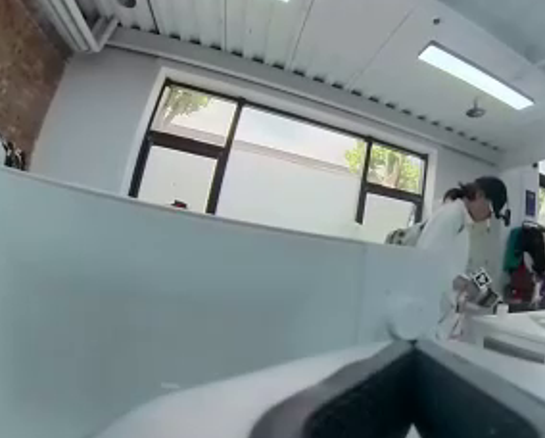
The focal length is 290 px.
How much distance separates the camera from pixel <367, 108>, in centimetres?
Roughly 311.7 cm from the viewpoint.
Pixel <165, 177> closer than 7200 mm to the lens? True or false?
True.
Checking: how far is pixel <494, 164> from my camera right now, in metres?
Approximately 3.289 m.
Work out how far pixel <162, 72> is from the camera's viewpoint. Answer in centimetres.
I'd say 305.5 cm.
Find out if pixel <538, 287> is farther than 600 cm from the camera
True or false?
False.
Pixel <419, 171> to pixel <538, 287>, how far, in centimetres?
Roughly 255.0 cm in a straight line.
